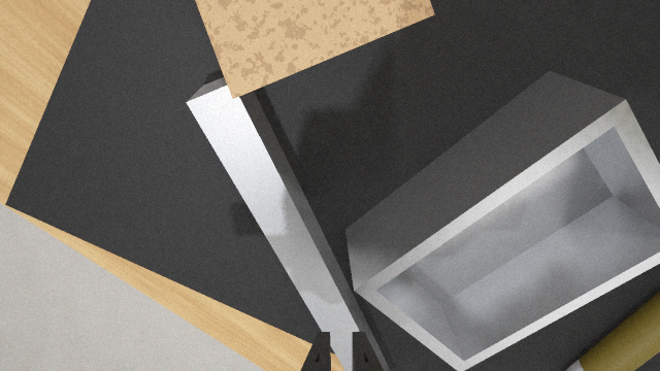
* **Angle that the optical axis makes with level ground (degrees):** 61
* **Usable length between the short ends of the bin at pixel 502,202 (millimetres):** 85
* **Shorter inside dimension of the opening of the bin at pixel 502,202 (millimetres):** 56
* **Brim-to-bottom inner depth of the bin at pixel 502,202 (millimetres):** 30
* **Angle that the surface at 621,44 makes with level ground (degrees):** 0
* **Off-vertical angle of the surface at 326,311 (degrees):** 90
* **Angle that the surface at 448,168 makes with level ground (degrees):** 90
